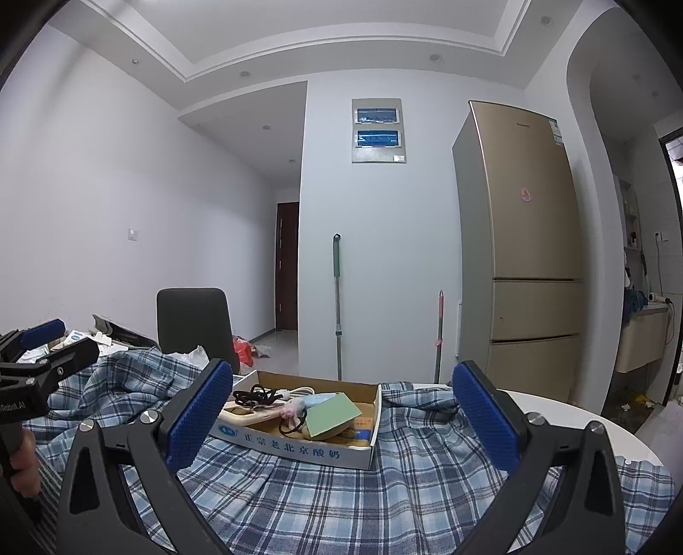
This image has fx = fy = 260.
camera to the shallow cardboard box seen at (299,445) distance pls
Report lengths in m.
0.3
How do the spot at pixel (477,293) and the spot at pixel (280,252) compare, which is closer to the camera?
spot at pixel (477,293)
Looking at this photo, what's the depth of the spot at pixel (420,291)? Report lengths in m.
1.4
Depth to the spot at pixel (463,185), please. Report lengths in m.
1.2
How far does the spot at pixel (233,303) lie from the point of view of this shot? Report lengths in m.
3.0
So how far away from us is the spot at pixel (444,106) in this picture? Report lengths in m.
1.4
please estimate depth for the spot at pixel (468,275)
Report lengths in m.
1.2
